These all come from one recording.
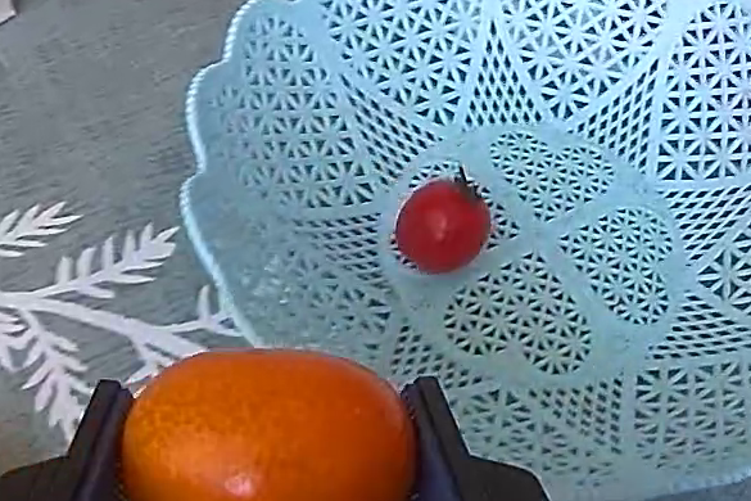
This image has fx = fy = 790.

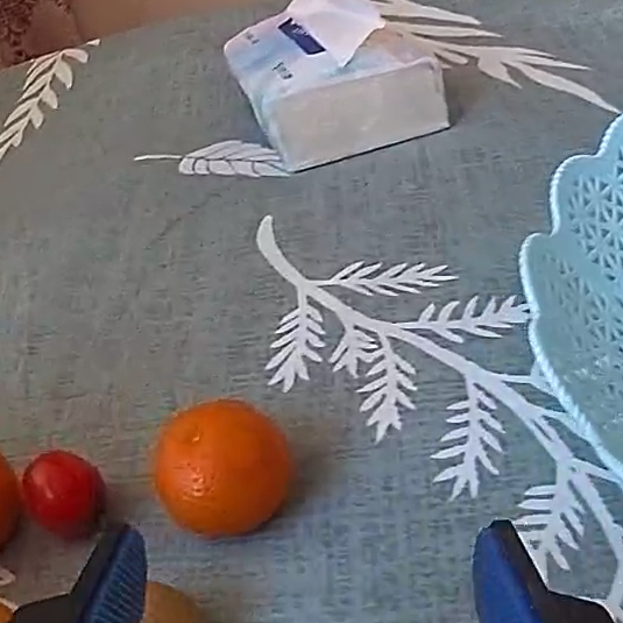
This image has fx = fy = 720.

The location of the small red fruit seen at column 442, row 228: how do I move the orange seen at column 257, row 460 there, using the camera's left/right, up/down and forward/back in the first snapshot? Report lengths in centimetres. 5.3 cm to the right / 2.3 cm up / 13.4 cm forward
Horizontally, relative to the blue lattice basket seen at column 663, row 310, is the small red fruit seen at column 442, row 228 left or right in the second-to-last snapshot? Left
